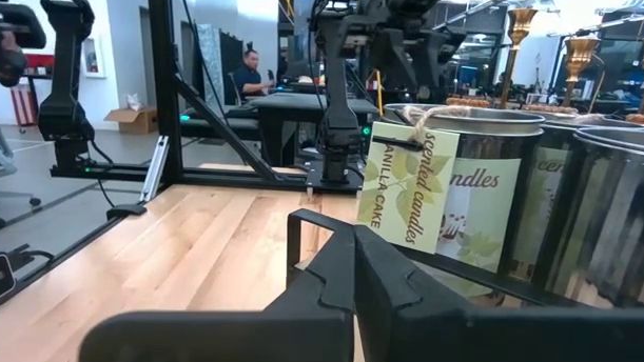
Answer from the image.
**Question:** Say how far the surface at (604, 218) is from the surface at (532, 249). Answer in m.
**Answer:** 0.047

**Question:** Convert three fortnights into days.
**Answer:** 42 days

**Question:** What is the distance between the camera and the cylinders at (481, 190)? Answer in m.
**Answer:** 0.143

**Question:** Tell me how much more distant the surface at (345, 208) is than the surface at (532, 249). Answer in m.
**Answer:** 0.516

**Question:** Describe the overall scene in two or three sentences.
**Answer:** A black gripper reaches over a wooden tabletop towards a group of shiny containers with candle labels, one of which has a paper tag tied to it. Black robot arms and a metal frame stand around the table. Behind them is a bright workspace where a person sits at a desk.

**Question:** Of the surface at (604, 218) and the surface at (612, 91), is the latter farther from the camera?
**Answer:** yes

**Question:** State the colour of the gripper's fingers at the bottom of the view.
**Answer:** The gripper's fingers are black.

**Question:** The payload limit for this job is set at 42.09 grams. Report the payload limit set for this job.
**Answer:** The payload limit is 42.09 grams.

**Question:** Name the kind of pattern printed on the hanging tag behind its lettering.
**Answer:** Leaves

